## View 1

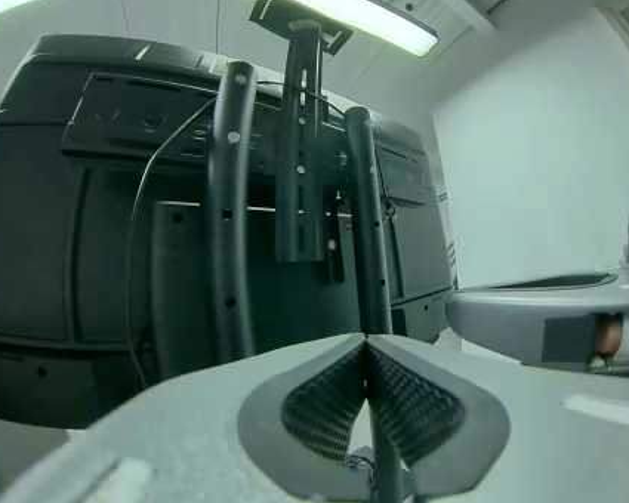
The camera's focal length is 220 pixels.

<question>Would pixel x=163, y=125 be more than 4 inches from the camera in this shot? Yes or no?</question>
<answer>yes</answer>
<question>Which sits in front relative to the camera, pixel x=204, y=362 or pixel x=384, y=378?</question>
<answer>pixel x=384, y=378</answer>
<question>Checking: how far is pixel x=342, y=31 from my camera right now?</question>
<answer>16.3 inches</answer>
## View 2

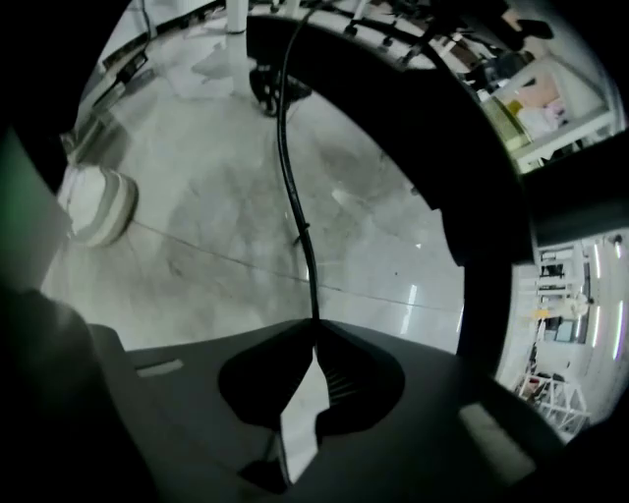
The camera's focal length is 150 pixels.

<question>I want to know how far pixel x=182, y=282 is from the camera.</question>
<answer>4.8 inches</answer>
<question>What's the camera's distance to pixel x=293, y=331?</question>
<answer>3.4 inches</answer>
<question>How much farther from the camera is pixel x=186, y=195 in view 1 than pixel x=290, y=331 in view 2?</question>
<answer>8.2 inches</answer>
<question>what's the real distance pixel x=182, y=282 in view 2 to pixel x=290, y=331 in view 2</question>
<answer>5.3 inches</answer>
